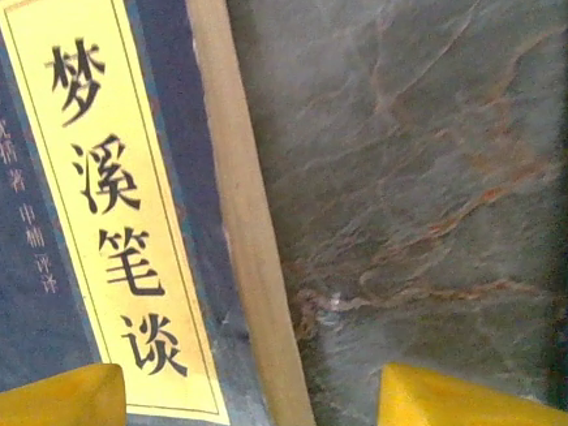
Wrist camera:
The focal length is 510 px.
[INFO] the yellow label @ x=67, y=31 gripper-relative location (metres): left 0.034; up 0.059; forward 0.028
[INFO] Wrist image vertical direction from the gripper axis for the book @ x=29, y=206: up
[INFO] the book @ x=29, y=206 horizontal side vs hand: left
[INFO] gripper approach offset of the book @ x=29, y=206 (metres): 0.029
